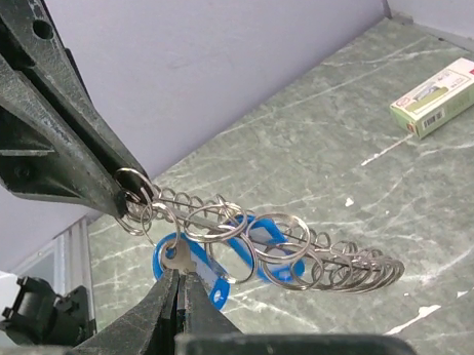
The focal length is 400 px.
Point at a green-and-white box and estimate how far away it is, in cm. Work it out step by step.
Position in the image: (443, 96)
Endpoints: (432, 77), (457, 114)
Apparent size = sqrt((457 - 432)**2 + (114 - 77)**2) = 45 px
Actual size ~ 6.0 cm
Depth = focal length * actual size / apparent size = 400 * 6.0 / 45 = 53.3 cm
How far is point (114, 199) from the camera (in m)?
0.149
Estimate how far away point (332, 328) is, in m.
0.456
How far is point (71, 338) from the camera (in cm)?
62.9
